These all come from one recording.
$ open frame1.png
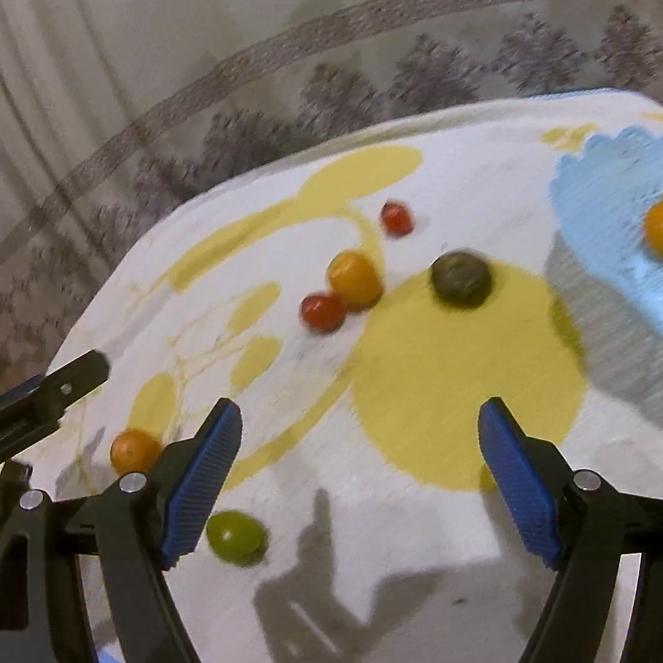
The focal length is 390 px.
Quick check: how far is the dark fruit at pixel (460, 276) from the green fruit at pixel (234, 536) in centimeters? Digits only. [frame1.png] 19.0
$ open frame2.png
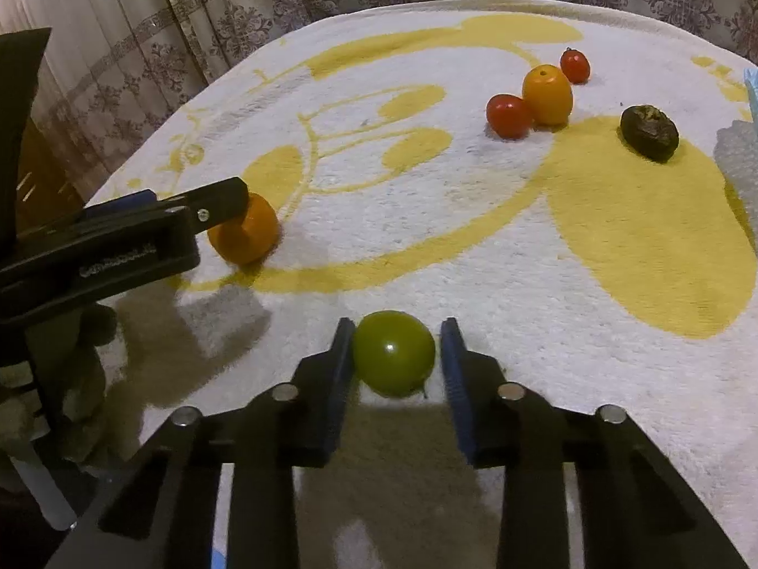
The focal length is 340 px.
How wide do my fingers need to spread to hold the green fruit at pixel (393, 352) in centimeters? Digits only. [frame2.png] 2.8
